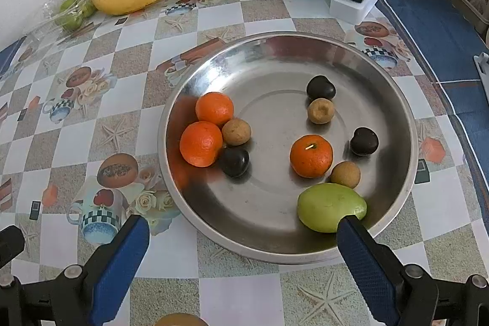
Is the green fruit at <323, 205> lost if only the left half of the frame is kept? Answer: yes
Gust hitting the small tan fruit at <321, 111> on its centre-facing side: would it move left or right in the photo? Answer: right
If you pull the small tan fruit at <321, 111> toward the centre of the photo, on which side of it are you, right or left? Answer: left
